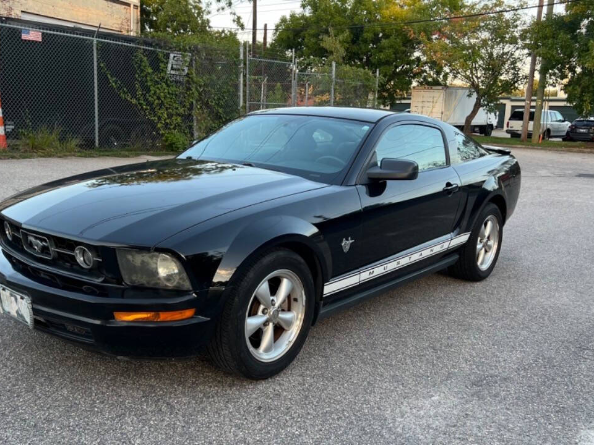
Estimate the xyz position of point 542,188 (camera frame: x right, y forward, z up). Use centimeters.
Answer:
(461, 1164, 63)

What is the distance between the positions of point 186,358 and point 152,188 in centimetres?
101

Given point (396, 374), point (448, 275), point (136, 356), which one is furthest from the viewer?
point (448, 275)

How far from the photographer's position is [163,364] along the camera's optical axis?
320 centimetres

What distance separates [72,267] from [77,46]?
33.5 ft

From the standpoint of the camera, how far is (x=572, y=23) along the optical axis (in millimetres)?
23729

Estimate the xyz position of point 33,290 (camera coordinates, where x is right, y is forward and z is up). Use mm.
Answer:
(-1232, 2741, -317)

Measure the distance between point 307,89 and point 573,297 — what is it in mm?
13572

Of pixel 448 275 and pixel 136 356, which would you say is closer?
pixel 136 356

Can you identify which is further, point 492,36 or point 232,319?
point 492,36

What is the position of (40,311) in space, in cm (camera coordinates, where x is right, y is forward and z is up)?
(-119, 273, -42)

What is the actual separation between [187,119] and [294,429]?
11.9 meters

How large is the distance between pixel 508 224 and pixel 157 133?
8456 millimetres

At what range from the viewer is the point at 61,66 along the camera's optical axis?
11465mm

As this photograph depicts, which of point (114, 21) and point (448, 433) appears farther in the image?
point (114, 21)

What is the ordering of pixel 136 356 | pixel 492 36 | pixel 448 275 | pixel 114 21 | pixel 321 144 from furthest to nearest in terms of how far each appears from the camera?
pixel 492 36 > pixel 114 21 > pixel 448 275 > pixel 321 144 > pixel 136 356

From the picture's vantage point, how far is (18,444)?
2.39 metres

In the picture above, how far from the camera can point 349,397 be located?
3.01 metres

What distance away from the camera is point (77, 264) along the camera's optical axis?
2.73 metres

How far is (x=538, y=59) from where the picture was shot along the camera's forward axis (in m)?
27.9

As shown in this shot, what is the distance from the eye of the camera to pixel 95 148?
12.4 metres

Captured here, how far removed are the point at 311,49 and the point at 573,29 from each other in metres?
19.8

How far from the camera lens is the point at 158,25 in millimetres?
31297
